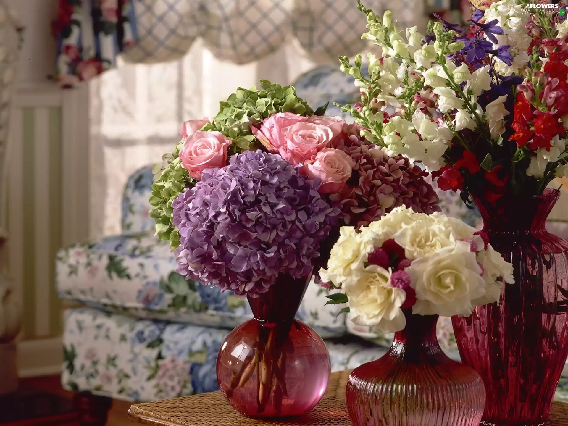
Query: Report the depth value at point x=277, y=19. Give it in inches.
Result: The camera is 137.6 inches from point x=277, y=19.
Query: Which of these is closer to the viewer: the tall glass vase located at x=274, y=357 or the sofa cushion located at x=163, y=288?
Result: It's the tall glass vase.
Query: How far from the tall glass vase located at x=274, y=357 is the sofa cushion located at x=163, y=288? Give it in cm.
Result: Roughly 99.6 centimetres.
